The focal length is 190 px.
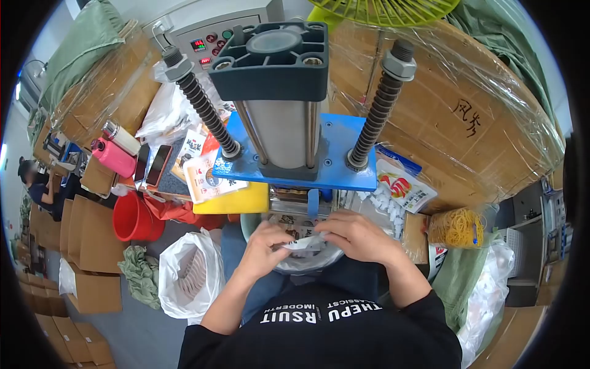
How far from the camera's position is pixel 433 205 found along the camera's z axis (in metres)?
0.345

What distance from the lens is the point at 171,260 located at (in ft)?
2.226

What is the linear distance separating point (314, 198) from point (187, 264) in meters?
0.980

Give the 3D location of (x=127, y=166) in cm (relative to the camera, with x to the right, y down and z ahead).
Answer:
(-65.6, -6.0, 54.8)

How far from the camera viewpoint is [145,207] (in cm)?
97.2

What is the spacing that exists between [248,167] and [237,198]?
229 mm

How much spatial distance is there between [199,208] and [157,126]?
381 mm

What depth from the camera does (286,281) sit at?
1.739ft

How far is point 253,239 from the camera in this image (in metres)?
0.311

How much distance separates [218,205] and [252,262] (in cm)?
21.3

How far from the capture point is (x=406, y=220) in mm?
394

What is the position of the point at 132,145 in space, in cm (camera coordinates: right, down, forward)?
(-63.4, -14.3, 55.0)

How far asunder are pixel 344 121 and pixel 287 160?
12.9 cm

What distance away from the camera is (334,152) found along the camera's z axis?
0.256m

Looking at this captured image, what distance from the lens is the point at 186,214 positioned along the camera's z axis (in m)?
0.749

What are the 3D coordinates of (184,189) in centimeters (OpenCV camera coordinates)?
(-32.5, 2.7, 51.6)

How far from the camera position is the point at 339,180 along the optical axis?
243mm
